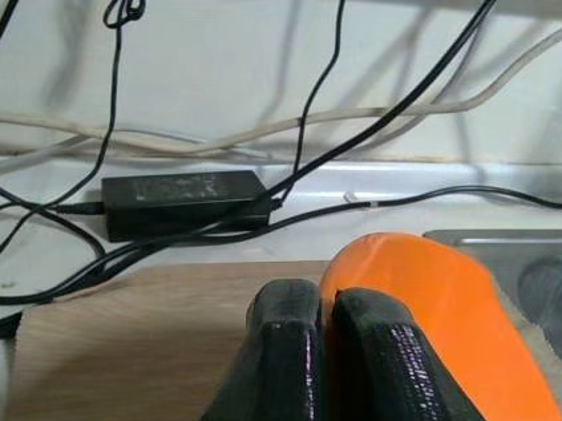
> Longest side of the black power brick at (180, 202) — how long?
(A) 13.2 cm
(B) 20.5 cm
A
